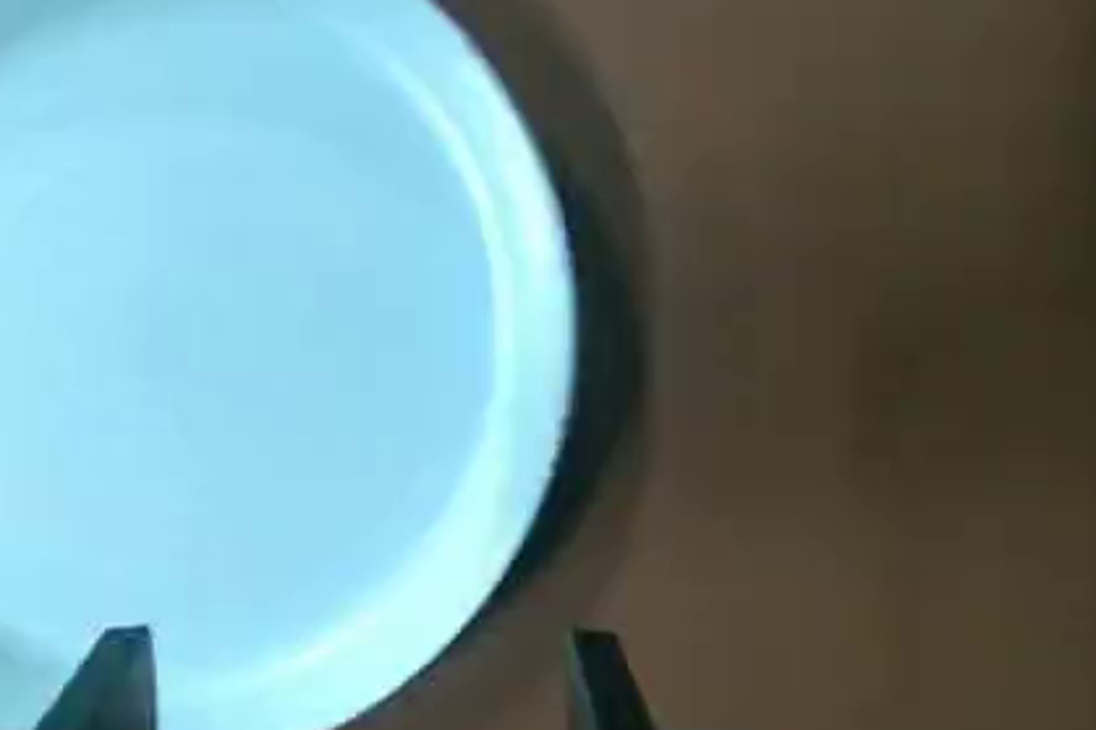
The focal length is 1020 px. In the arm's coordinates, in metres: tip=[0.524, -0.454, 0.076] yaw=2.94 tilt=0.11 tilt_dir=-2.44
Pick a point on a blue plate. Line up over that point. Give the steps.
Blue plate: at (113, 257)
Where the gripper would land: (364, 551)
Error right in the picture ≈ -0.053 m
Error up in the picture ≈ 0.065 m
Picture right, in the arm's axes = (cos(yaw), sin(yaw)) = (cos(2.94), sin(2.94)) = (-0.980, 0.200)
Picture up, in the arm's axes = (-sin(yaw), cos(yaw)) = (-0.200, -0.980)
Move = error right * picture right + error up * picture up = -0.053 * (-0.980, 0.200) + 0.065 * (-0.200, -0.980) = (0.039, -0.074) m
Target = tip + move = (0.524, -0.454) + (0.039, -0.074) = (0.563, -0.528) m
Distance to move = sqrt(0.039^2 + (-0.074)^2) = 0.084 m
Lined up already (within 0.02 m)? 0.084 >= 0.02, so no
